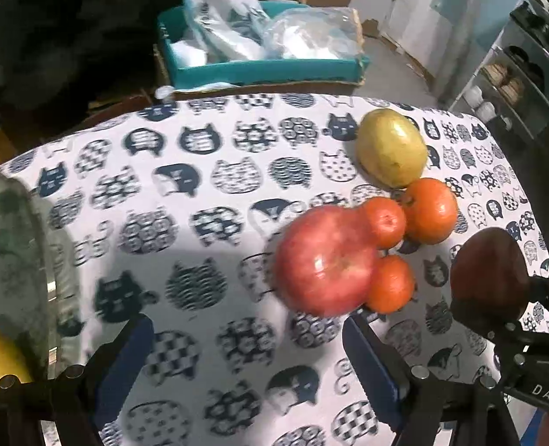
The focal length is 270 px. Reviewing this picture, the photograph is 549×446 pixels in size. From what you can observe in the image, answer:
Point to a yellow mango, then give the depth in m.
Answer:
(391, 148), 0.215 m

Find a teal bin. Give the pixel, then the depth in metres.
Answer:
[261,65], 0.347 metres

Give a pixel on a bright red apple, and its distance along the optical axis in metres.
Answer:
(325, 261), 0.148 metres

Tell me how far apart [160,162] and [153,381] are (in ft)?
0.55

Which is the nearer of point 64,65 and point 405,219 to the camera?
point 405,219

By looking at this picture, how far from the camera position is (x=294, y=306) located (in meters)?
0.16

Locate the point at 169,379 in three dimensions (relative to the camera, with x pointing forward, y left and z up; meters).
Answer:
(0.133, 0.062, -0.095)

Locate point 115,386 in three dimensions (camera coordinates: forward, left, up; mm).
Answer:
(63, 51, -53)

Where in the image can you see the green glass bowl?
(0, 228)

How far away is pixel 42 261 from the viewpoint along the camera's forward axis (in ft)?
0.39

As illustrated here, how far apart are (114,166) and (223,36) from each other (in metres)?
0.32

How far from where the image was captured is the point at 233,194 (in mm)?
214

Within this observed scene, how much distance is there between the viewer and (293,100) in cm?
26.1

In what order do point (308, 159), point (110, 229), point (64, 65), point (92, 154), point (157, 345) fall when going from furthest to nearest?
point (64, 65)
point (308, 159)
point (92, 154)
point (110, 229)
point (157, 345)

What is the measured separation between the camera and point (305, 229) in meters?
0.15

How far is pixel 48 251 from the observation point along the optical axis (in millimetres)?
114

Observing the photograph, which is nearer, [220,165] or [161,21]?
[220,165]

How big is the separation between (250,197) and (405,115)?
0.798ft

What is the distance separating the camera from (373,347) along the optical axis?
85 millimetres

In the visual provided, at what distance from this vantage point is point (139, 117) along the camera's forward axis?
212mm

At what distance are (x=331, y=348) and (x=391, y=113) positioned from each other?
20.6cm
